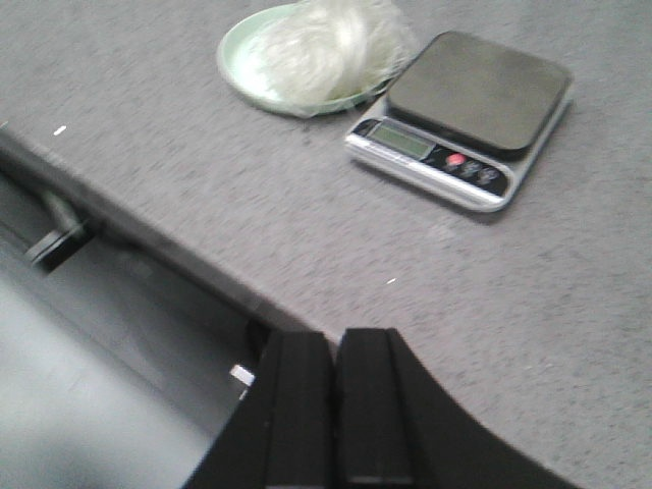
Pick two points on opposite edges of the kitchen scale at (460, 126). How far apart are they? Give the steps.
Real size ≈ 14.0 cm
Edge pixels: (393, 83), (540, 149)
Size in pixels = √((540 − 393)² + (149 − 83)²) = 161 px
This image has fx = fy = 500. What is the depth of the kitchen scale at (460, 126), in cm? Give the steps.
Distance = focal length × real size / size in pixels = 500 × 14.0 / 161 = 43.5 cm
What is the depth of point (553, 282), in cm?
37.0
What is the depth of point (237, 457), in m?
0.074
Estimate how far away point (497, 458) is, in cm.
7.1
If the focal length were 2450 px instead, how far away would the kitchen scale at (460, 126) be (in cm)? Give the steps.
Distance = focal length × real size / size in pixels = 2450 × 14.0 / 161 = 213.0 cm
